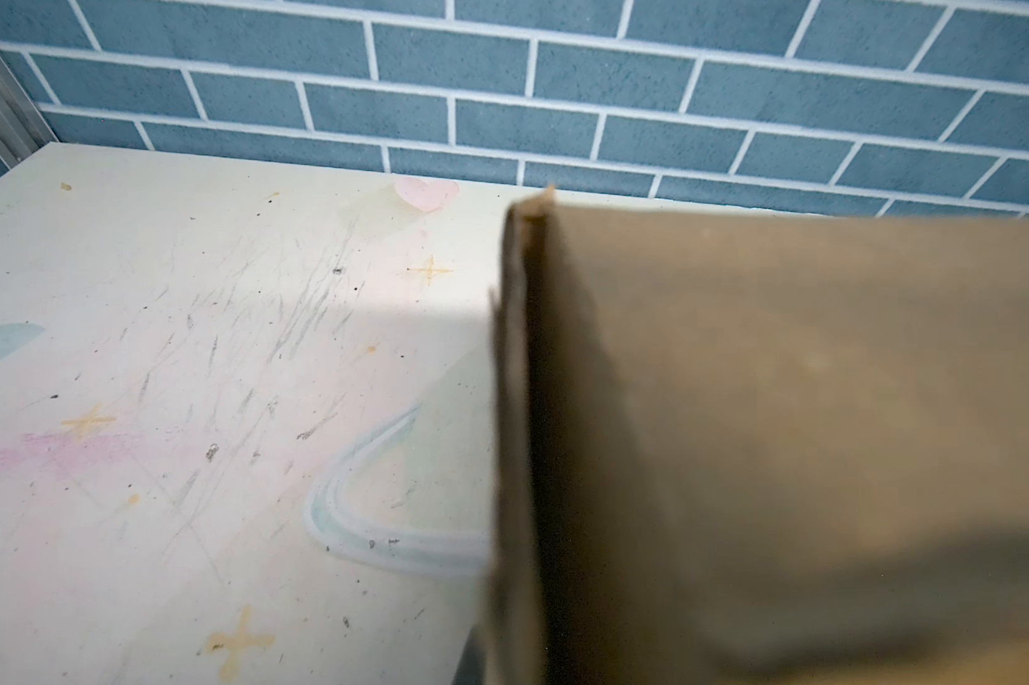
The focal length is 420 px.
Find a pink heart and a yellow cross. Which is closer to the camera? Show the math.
Pink heart: pixel (427, 194), depth ≈ 34.7 cm
Yellow cross: pixel (219, 641), depth ≈ 16.1 cm
Comparison: 16.1 < 34.7
Answer: yellow cross
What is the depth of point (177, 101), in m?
0.365
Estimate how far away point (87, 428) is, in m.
0.209
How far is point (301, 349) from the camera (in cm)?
24.6
